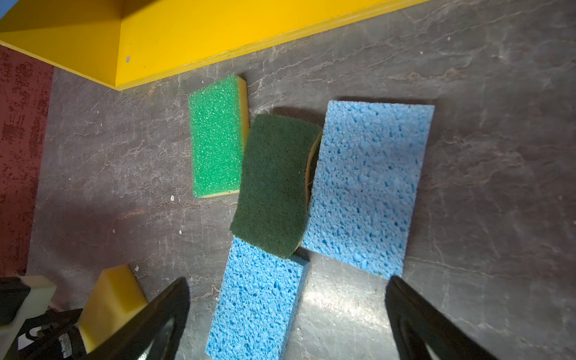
Coming at the green sponge from the side nearest the gripper: is that from the left or right in the image?
A: left
B: right
B
If the gripper slid straight sideways into the green sponge, which side of the green sponge, as the camera sees it, would not take the hit, left or right?
A: left
B: right
A
